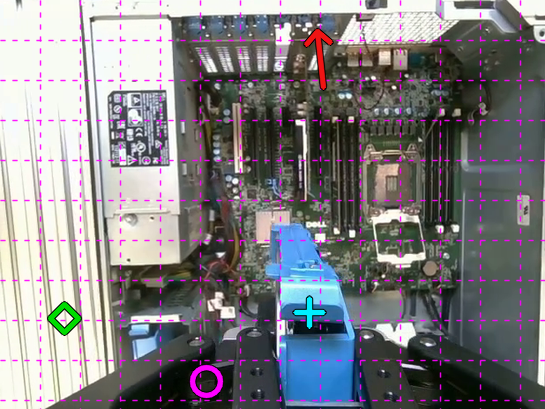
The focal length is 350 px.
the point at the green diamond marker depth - 48.7cm.
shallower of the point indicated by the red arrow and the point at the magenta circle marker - The point at the magenta circle marker.
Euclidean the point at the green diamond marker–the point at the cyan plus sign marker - 50.3cm.
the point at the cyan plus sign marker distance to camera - 10.8cm.
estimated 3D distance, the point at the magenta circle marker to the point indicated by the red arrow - 32.5cm.
